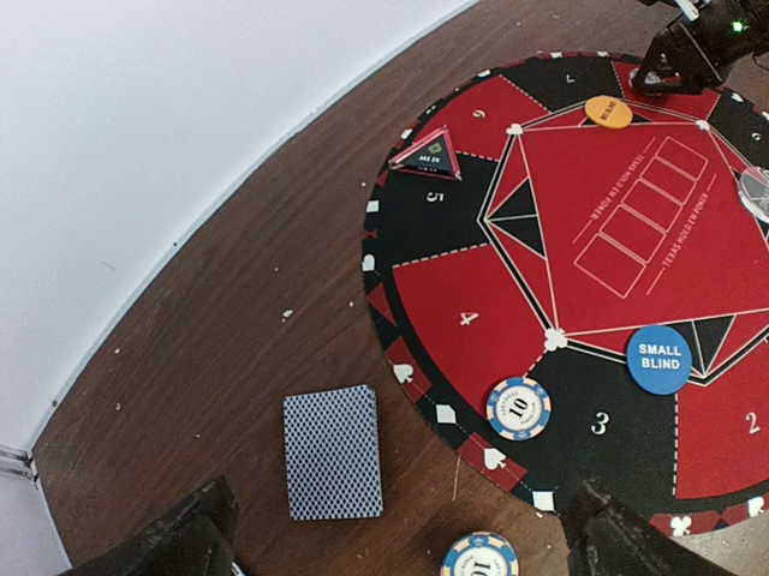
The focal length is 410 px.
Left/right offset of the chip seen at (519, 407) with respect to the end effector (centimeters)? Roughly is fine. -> 7 cm to the right.
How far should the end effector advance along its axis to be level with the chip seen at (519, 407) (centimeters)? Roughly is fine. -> Roughly 13 cm.
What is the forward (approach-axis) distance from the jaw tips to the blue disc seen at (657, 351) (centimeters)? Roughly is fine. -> Roughly 13 cm.
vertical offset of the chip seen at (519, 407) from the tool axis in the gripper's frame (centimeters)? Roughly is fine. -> 7 cm down.
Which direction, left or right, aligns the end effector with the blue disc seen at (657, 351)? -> Right.
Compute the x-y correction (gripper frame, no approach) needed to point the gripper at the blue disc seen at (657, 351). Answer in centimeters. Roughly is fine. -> 17 cm to the right / 4 cm down.
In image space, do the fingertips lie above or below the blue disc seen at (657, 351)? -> Below.
